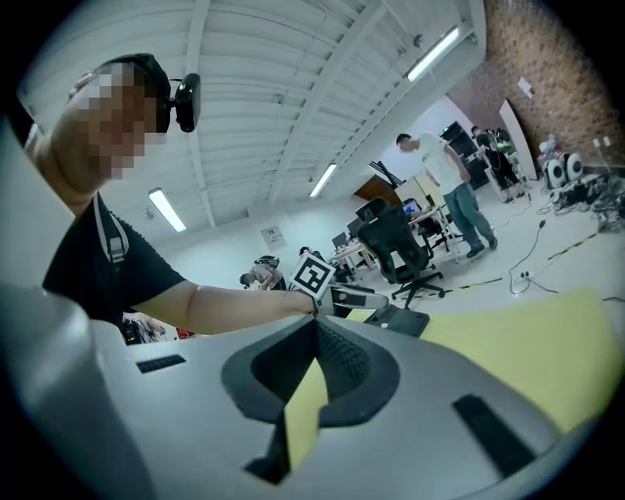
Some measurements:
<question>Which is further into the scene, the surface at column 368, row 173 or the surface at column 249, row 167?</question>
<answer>surface at column 368, row 173</answer>
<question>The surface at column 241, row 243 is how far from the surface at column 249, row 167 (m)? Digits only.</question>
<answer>1.74</answer>
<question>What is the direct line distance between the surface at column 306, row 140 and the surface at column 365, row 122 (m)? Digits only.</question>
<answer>1.40</answer>
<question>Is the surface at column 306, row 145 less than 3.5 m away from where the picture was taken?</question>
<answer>yes</answer>
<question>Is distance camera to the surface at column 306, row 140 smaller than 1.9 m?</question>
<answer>no</answer>
